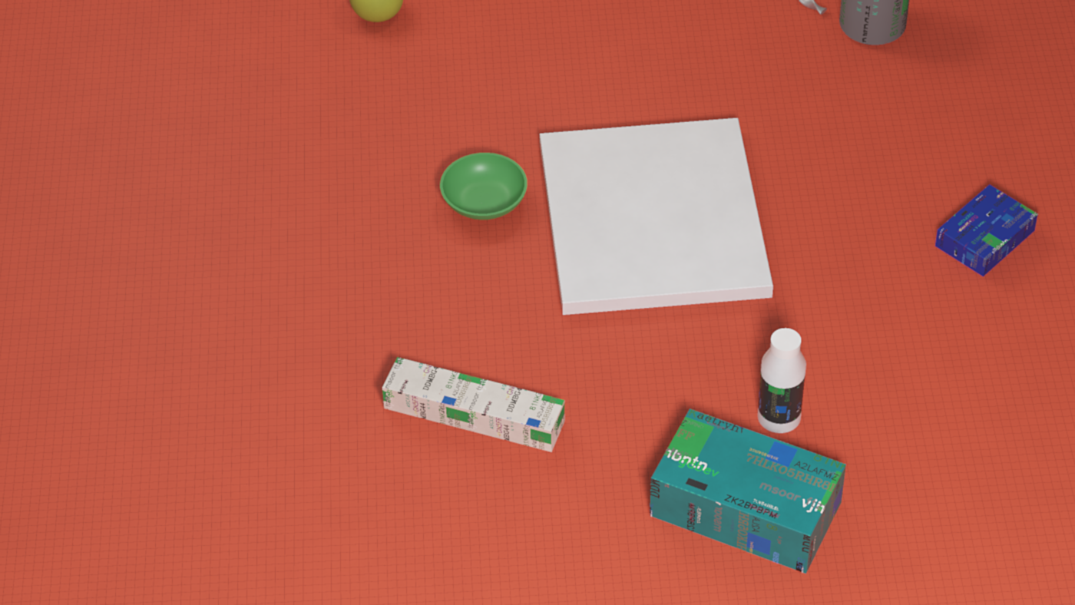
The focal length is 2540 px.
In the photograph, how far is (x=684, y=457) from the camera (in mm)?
2533

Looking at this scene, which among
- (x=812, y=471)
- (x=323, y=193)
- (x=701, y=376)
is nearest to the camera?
(x=812, y=471)

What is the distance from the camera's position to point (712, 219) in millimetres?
2806

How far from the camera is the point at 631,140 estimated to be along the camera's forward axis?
2.89 m

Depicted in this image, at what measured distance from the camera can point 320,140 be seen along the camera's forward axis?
292.7 cm

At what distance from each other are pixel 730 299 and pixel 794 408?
190 millimetres

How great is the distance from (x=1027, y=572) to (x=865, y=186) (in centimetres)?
54.3

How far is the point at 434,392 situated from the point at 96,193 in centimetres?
51.2

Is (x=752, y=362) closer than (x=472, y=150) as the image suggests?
Yes

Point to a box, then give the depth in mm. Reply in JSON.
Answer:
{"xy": [653, 216], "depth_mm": 2810}

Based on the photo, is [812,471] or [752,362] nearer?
[812,471]

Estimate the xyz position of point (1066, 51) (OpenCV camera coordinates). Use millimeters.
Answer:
(627, -297, 3002)

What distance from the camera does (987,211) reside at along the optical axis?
2796 millimetres

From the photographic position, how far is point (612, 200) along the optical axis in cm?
282.8

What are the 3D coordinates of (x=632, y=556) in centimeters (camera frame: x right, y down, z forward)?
(9.5, 25.4, 253.5)

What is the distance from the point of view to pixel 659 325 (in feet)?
8.97

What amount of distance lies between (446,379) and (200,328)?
293mm

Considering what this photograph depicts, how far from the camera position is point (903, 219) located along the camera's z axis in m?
2.83
